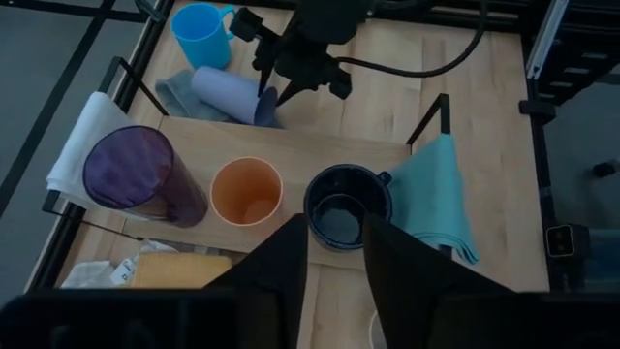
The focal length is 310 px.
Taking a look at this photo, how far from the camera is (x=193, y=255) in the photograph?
423 mm

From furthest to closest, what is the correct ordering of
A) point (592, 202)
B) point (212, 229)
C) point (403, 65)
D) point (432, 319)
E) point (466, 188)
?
1. point (592, 202)
2. point (403, 65)
3. point (466, 188)
4. point (212, 229)
5. point (432, 319)

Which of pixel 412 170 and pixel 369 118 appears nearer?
pixel 412 170

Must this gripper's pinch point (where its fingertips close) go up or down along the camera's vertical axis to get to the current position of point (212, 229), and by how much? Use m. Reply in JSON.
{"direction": "down", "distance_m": 0.054}

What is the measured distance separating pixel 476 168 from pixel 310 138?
284 mm

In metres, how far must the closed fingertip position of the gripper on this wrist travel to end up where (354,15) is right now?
0.265

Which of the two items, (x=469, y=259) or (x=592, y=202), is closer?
(x=469, y=259)

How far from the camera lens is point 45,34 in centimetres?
173.8

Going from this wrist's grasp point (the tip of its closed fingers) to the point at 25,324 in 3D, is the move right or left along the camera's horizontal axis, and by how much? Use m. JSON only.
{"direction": "left", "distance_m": 0.042}

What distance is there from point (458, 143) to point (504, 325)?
0.555 metres

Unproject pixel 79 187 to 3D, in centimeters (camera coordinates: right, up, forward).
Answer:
(-24.6, -1.0, 33.0)

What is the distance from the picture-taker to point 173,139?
49.6 centimetres

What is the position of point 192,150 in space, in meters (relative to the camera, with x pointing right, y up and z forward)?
(-0.187, 0.043, 0.489)

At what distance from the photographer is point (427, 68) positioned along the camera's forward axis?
60.8 centimetres

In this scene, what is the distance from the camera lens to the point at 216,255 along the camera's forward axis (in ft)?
1.474

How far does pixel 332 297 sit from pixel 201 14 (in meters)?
0.531

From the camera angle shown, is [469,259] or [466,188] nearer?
[469,259]

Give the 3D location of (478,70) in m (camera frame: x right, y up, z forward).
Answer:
(0.319, 0.207, 0.599)

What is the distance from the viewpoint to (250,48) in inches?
24.19

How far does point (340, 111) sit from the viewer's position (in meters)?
0.565

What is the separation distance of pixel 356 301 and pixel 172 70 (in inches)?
20.72

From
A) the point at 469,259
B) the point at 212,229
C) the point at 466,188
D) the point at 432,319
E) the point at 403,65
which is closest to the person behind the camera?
the point at 432,319

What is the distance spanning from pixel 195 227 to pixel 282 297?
422mm

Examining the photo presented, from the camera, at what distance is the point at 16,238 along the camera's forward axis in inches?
51.90

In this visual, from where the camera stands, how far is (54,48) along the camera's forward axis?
1700 millimetres

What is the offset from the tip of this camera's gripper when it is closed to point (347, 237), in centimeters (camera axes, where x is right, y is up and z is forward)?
(3.9, -6.4, 32.7)

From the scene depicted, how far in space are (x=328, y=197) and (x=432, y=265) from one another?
0.347m
